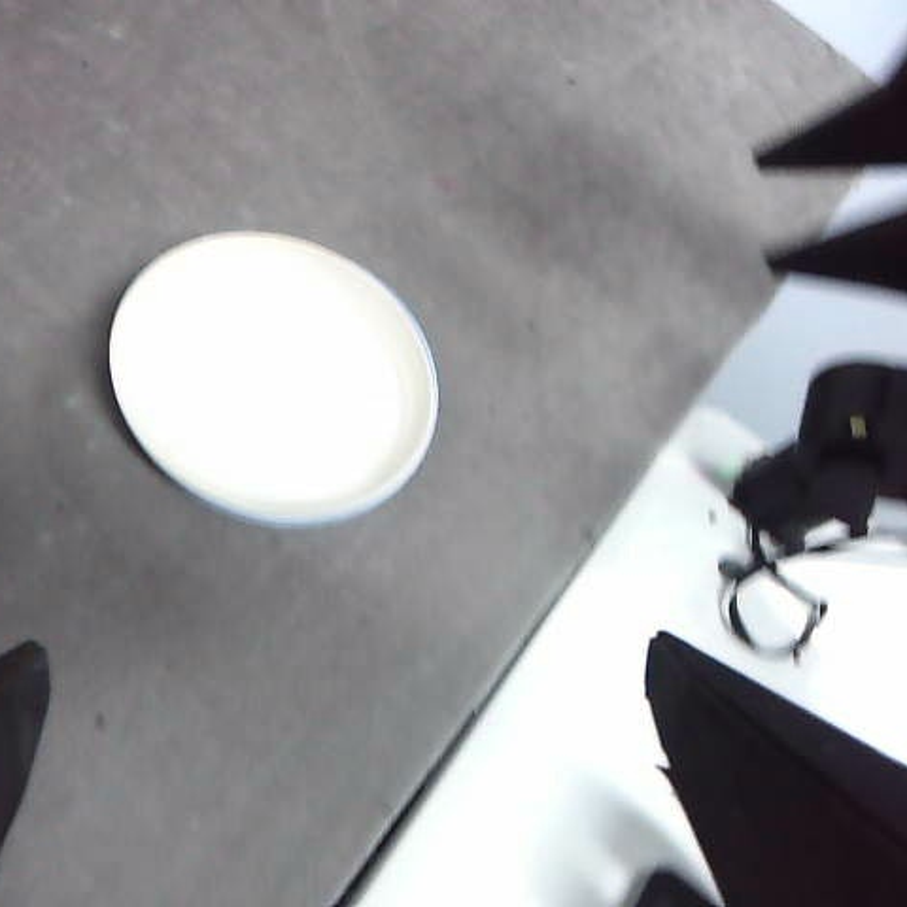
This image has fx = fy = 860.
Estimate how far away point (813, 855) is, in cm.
8.5
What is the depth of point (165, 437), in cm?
51.0
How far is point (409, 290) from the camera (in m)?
0.613
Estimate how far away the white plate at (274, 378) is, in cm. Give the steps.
Real size ≈ 20.5 cm
Opposite edges: (121, 302), (424, 453)
Apparent size = sqrt((424 - 121)^2 + (453 - 302)^2) = 339 px
Depth = focal length * real size / apparent size = 860 * 20.5 / 339 = 52.0 cm
